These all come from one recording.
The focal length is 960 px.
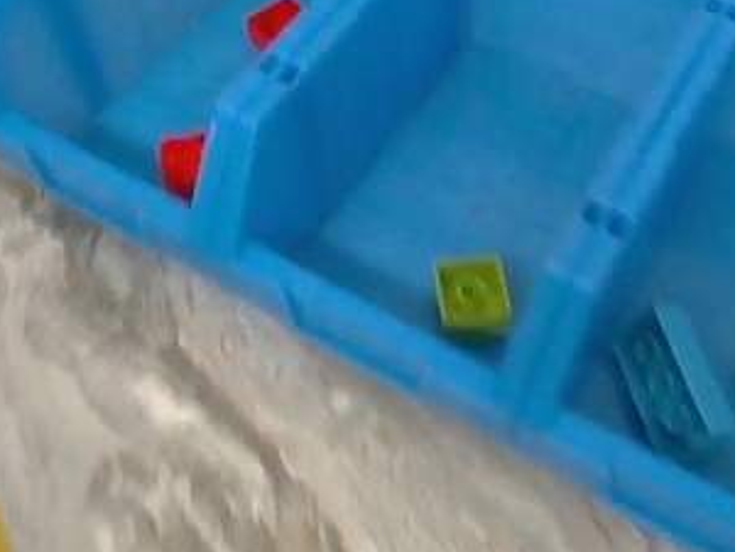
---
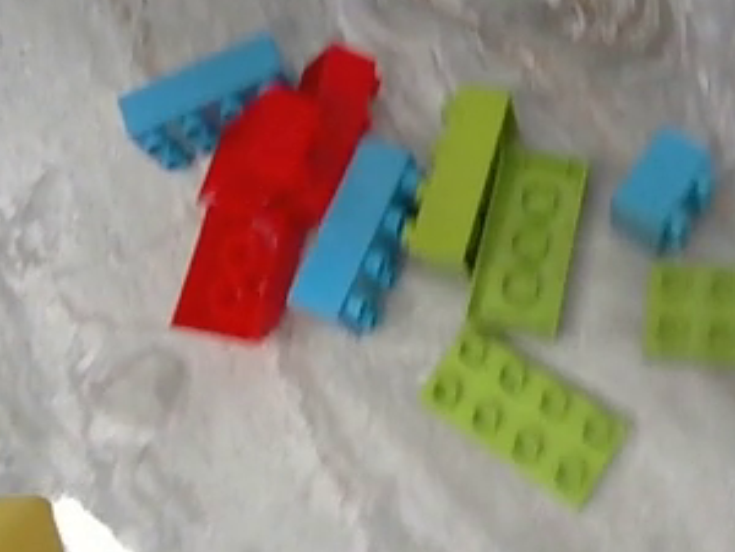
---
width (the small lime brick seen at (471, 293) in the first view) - 0.034 metres
